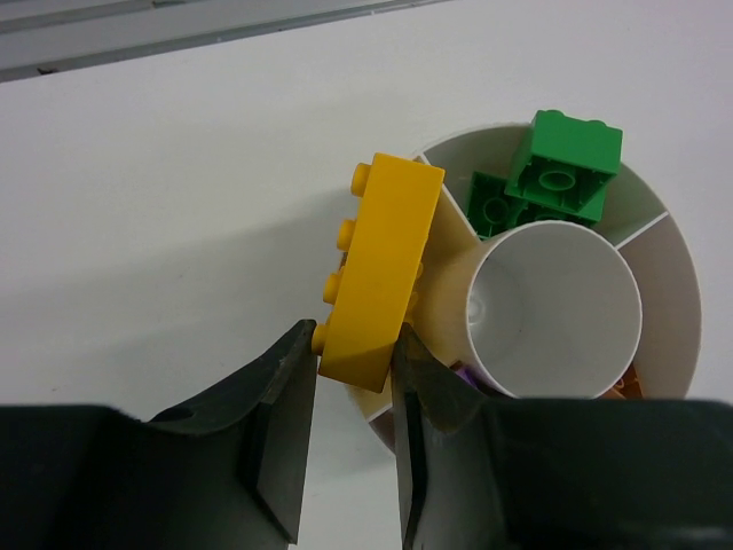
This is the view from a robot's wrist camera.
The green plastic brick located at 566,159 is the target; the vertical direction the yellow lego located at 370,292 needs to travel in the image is up.
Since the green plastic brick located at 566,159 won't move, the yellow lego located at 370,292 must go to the right in the image to meet it.
